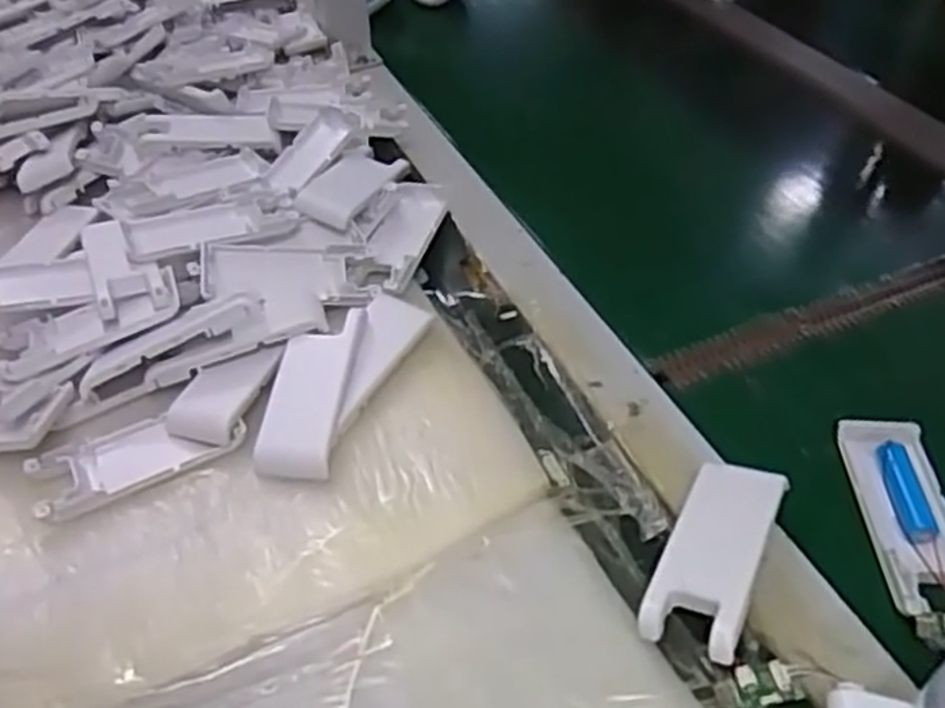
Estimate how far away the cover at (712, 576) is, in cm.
39.5
